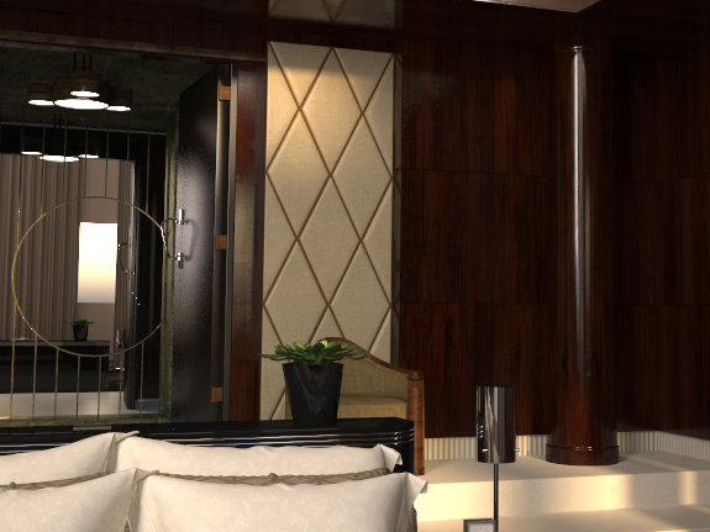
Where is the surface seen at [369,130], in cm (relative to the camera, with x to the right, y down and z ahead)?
(7, -63, 503)

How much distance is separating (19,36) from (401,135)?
1.70 m

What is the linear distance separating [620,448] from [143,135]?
10.9ft

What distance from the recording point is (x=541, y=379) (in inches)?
202

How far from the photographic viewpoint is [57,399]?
21.0 ft

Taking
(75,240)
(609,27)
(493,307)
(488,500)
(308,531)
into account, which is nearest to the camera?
(308,531)

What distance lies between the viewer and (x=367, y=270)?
4988mm

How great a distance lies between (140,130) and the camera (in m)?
6.61

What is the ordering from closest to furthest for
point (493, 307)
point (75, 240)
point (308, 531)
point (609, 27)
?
1. point (308, 531)
2. point (609, 27)
3. point (493, 307)
4. point (75, 240)

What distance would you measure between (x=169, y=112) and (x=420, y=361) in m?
2.47

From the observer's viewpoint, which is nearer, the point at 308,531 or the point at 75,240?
the point at 308,531

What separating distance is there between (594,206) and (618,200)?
520 millimetres

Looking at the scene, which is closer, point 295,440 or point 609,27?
point 295,440

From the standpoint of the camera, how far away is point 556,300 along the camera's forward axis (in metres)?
4.88

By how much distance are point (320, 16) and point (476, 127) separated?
3.03 ft

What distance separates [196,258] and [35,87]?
1.21m

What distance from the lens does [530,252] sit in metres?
5.14

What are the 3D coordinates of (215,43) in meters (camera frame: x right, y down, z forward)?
(-0.63, -1.00, 4.95)

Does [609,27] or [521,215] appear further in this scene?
[521,215]

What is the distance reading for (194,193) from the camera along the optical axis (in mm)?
5328

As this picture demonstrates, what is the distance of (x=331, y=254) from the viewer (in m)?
4.94

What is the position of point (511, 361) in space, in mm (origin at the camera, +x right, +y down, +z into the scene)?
(731, 442, 5085)

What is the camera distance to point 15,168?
6.39 meters
